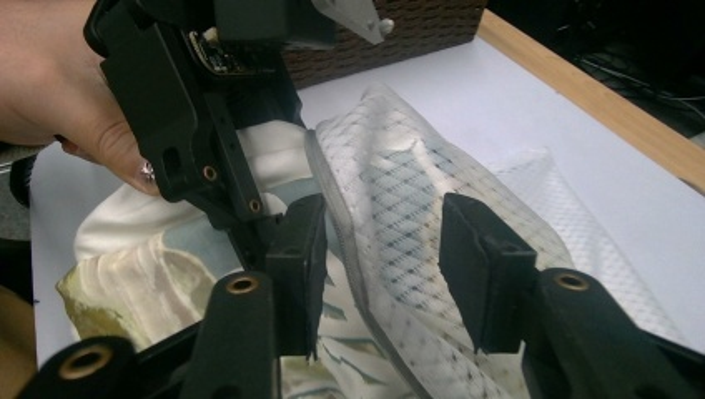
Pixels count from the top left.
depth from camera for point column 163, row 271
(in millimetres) Roughly 152 mm from the viewpoint.
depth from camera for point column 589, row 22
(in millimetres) Roughly 1526 mm from the viewpoint.
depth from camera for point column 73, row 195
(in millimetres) Roughly 282 mm from the viewpoint.
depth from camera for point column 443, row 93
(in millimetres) Roughly 389 mm from the viewpoint.
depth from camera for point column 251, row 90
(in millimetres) Roughly 158 mm from the viewpoint.
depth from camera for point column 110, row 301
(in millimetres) Roughly 149 mm from the viewpoint.
